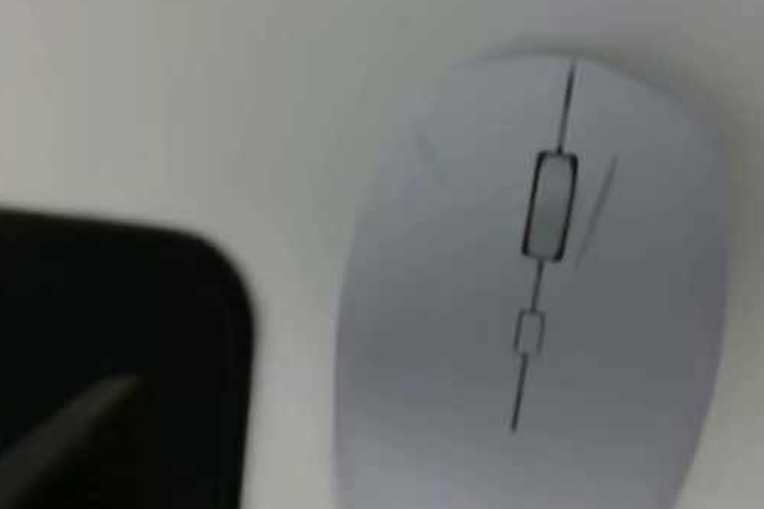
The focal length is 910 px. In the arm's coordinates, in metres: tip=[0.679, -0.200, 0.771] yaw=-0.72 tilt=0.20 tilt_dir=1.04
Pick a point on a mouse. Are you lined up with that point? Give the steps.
Mouse: at (531, 302)
Spot straight below the gripper: (483, 312)
Offset right in the image ≈ 0.009 m
Offset up in the image ≈ 0.002 m
Image right, in the arm's axes = (cos(yaw), sin(yaw)) = (cos(-0.72), sin(-0.72)) = (0.752, -0.659)
Image up, in the arm's axes = (-sin(yaw), cos(yaw)) = (0.659, 0.752)
Move = offset right × image right + offset up × image up = 0.009 × (0.752, -0.659) + 0.002 × (0.659, 0.752) = (0.008, -0.004) m
Target = tip + move = (0.679, -0.200) + (0.008, -0.004) = (0.687, -0.204) m
Length of the move = √(0.008² + (-0.004)²) = 0.009 m
Lined up (within 0.02 m)? 0.009 < 0.02, so yes
